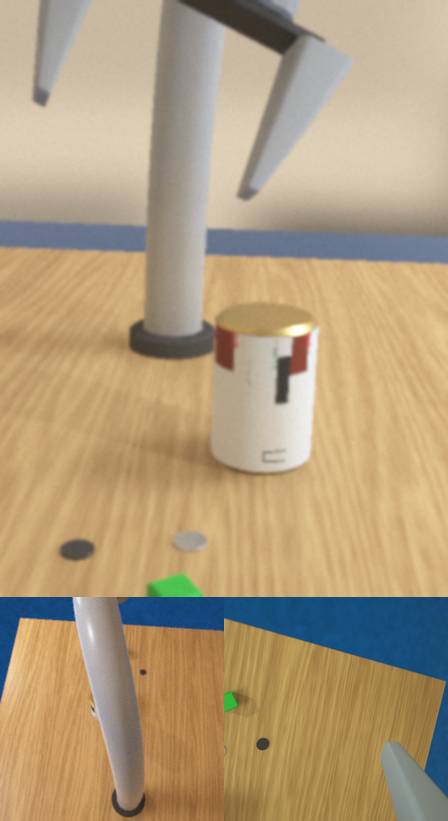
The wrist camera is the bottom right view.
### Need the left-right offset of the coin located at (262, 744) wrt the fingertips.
left 7.2 centimetres

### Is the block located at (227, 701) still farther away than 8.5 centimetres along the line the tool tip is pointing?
yep

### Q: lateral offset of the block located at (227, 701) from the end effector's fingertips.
left 10.9 centimetres

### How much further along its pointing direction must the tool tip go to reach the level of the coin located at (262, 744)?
16.9 centimetres

